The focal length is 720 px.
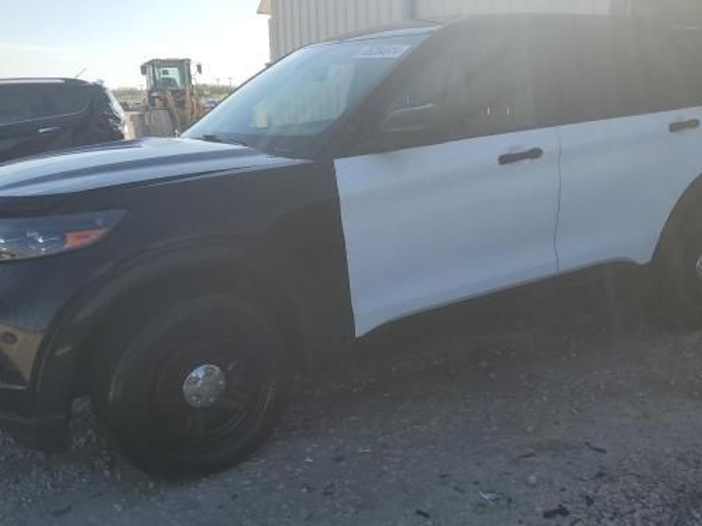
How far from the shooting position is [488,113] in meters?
3.32

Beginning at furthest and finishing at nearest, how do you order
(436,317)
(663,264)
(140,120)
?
(140,120)
(663,264)
(436,317)

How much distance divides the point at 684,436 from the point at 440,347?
1417 millimetres

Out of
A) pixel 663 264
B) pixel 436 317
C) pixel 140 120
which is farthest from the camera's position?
pixel 140 120

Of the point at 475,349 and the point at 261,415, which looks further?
the point at 475,349

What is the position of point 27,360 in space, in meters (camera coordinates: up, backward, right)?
(-0.33, -2.40, -1.09)

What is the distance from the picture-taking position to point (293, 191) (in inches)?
110

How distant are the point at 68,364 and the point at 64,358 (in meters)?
0.03

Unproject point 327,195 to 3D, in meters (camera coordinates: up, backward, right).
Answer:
(0.27, -2.84, -0.09)

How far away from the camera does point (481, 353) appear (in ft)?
13.4

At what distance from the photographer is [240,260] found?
2668 millimetres

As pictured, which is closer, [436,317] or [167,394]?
[167,394]

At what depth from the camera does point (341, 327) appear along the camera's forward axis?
2.95m

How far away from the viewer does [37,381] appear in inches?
95.3

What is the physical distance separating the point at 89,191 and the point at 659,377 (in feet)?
9.57

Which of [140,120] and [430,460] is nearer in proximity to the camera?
[430,460]

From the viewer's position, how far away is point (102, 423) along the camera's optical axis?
8.47 feet

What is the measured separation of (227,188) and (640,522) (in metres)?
1.88

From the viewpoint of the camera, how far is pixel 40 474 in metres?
2.91

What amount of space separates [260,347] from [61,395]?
2.43ft

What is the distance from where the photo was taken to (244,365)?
9.15ft

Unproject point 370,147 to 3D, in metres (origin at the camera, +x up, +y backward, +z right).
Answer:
(0.47, -2.95, 0.08)

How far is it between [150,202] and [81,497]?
1182mm
